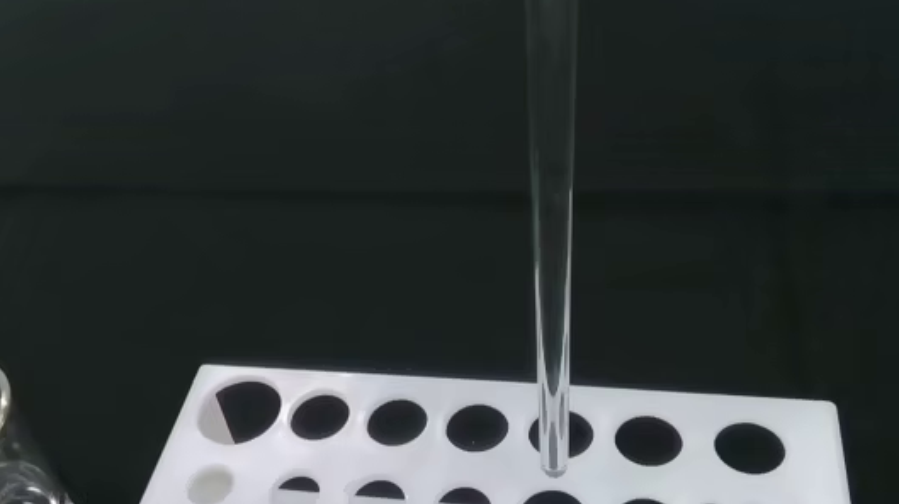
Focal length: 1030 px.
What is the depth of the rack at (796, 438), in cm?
33.0
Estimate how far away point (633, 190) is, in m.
0.577
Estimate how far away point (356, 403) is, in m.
0.369
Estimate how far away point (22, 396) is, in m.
0.520
